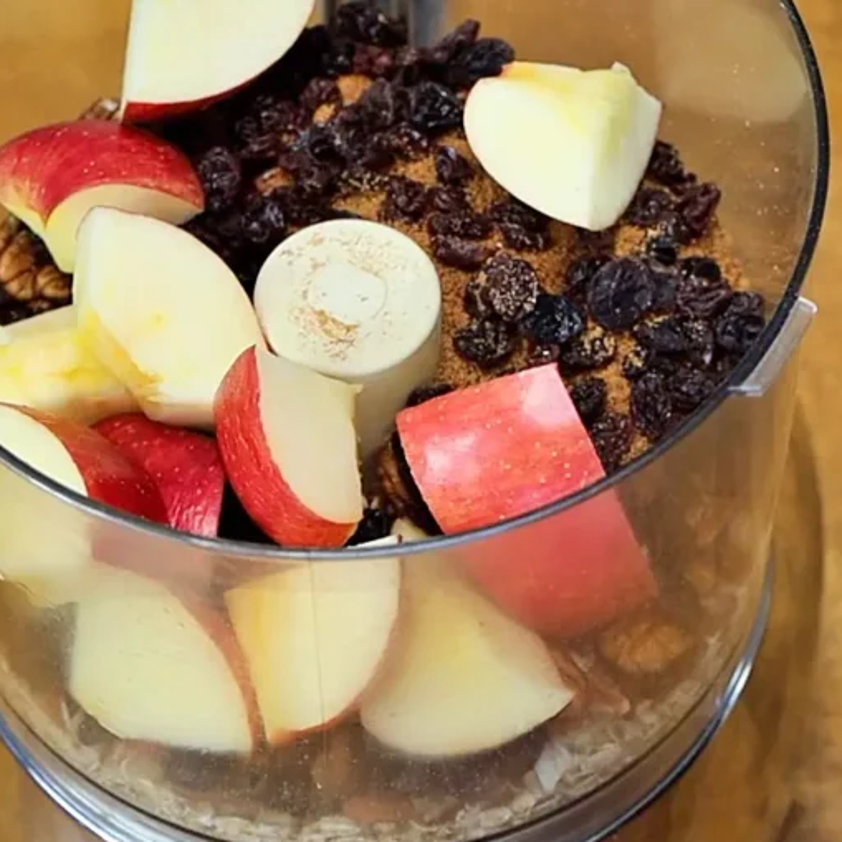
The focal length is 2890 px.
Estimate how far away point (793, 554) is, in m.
0.606
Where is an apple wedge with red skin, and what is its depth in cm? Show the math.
Location: (518, 480)
Edges: (454, 391), (607, 619)
Apparent size = √((607 − 454)² + (619 − 391)²) = 275 px
Real size ≈ 5.1 cm
Depth = focal length × real size / apparent size = 2890 × 5.1 / 275 = 53.6 cm
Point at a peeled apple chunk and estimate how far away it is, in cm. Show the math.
Location: (159, 313)
Edges: (96, 209), (214, 422)
Apparent size = √((214 − 96)² + (422 − 209)²) = 244 px
Real size ≈ 4.7 cm
Depth = focal length × real size / apparent size = 2890 × 4.7 / 244 = 55.7 cm
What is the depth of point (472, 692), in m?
0.521
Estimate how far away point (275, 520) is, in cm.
52.8
